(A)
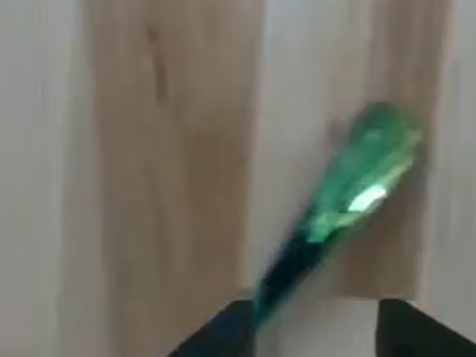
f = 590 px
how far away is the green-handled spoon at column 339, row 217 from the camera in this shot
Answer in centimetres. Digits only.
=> 13.6
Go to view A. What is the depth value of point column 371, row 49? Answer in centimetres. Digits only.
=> 13.9
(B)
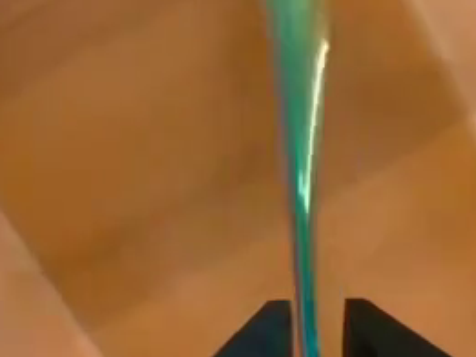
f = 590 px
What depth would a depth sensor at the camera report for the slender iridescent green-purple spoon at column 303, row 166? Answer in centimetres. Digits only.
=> 14.5
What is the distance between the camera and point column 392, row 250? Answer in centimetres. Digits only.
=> 14.8
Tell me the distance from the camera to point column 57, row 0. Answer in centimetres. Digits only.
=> 13.9
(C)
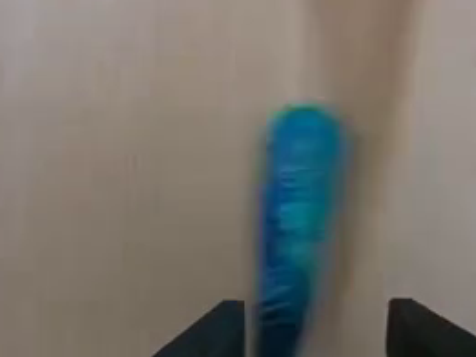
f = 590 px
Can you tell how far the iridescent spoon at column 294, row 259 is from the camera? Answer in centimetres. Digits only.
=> 11.0
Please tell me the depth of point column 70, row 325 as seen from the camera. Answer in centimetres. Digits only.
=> 10.7
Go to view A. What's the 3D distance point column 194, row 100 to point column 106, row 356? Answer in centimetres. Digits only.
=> 6.5
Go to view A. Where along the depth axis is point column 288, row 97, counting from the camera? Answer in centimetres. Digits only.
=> 14.0
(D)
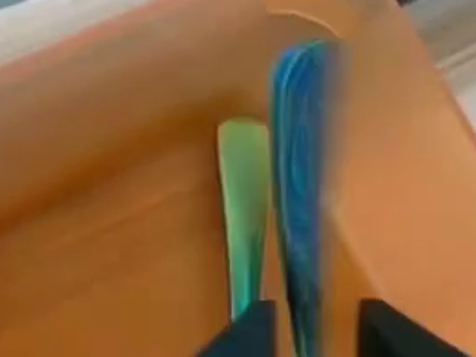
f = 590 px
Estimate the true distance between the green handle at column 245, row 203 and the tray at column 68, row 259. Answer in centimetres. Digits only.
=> 5.0
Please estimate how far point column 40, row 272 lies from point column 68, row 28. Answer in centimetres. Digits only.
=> 7.1
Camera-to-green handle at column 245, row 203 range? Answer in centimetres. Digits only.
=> 15.5
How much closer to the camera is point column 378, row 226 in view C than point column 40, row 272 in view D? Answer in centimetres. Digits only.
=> 4.0
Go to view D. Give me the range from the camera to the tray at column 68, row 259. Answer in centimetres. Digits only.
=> 16.1
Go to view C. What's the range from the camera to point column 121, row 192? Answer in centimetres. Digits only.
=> 10.9
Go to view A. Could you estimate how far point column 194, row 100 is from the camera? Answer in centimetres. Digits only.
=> 14.1
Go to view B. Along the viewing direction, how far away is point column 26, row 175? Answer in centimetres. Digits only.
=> 14.2
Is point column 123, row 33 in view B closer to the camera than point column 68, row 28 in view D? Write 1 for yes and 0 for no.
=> 1
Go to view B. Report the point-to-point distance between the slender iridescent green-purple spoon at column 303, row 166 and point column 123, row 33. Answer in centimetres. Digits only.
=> 5.2
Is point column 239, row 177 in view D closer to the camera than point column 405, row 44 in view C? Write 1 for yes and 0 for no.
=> 0
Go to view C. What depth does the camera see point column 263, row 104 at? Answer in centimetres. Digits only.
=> 11.5
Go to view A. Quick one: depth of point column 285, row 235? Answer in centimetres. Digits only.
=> 14.2
